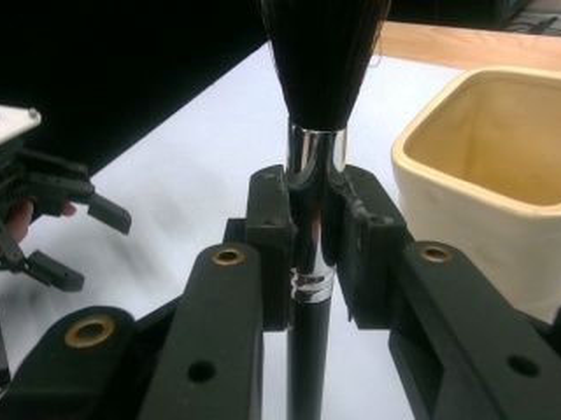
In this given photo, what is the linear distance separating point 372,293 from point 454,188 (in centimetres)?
9.2

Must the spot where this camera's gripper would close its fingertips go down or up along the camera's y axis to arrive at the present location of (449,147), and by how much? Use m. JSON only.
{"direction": "up", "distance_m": 0.042}

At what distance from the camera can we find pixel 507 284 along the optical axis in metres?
0.173

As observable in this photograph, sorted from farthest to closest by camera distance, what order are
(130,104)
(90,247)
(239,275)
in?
(130,104)
(90,247)
(239,275)

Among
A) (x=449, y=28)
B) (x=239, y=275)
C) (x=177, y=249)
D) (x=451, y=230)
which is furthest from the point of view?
(x=449, y=28)

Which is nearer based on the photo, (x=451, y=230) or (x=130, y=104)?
(x=451, y=230)

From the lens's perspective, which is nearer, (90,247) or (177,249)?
(177,249)

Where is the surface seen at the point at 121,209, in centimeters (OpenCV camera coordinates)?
(-13.7, -0.1, 32.9)

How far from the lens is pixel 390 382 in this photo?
0.719 ft

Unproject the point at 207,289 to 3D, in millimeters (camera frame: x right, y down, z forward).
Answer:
(-12, 13, 64)

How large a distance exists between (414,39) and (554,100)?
1.134 feet

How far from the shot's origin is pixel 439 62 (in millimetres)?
432

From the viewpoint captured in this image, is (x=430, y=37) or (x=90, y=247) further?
(x=430, y=37)

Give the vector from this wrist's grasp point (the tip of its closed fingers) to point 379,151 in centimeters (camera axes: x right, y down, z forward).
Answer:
(8.0, -6.0, 23.2)

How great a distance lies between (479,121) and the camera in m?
0.213

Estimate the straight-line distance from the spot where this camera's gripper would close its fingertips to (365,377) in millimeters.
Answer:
153

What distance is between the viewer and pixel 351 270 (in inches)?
3.35

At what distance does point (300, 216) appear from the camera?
0.094 m

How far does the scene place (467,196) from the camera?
15.1cm

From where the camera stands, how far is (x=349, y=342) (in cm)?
24.3

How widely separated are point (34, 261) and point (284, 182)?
0.249 metres

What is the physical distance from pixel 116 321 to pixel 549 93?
207 mm

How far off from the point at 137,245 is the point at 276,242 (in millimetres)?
339

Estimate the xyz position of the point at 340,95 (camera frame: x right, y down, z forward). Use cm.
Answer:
(1.3, -2.4, 8.0)

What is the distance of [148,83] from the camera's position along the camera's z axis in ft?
2.822

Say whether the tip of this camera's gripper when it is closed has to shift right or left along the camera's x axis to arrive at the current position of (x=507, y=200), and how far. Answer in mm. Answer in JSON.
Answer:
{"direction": "right", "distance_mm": 76}

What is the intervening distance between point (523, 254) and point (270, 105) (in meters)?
0.357
